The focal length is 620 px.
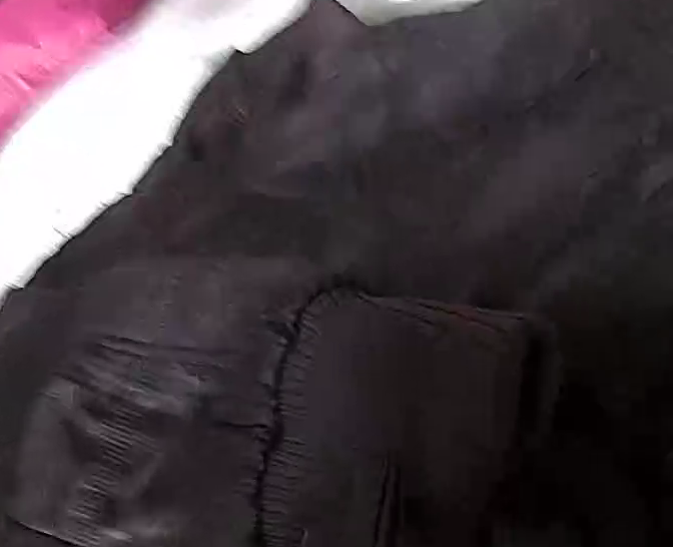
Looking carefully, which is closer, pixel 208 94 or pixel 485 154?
pixel 485 154

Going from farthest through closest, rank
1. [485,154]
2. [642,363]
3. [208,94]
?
[208,94] → [485,154] → [642,363]

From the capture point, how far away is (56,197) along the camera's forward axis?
2.054 feet

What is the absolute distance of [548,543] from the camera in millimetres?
79

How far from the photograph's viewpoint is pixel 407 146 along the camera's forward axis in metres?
0.241

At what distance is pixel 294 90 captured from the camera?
1.129ft

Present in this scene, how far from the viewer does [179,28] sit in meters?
0.562

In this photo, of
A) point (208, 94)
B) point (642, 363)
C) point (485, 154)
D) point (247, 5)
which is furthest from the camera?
point (247, 5)

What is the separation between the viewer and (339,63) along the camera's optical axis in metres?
0.327

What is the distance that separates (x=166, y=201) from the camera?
1.229 ft

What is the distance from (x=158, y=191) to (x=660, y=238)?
0.328 m

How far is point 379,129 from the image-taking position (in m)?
0.263

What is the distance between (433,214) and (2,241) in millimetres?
664

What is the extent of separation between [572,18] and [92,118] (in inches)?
20.09

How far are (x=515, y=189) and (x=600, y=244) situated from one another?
4.7 cm

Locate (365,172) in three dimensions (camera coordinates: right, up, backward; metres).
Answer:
(0.011, 0.041, -0.251)

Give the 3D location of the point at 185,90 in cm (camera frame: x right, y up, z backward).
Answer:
(-14.2, 16.7, -54.0)

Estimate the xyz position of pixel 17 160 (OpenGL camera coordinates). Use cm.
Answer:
(-37.9, 13.4, -64.9)

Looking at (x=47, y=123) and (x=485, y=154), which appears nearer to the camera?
(x=485, y=154)

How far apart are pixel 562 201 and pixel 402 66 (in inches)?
5.67

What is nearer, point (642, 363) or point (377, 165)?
point (642, 363)

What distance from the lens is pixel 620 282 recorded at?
13.5cm

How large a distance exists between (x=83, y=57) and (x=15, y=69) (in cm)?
8.0
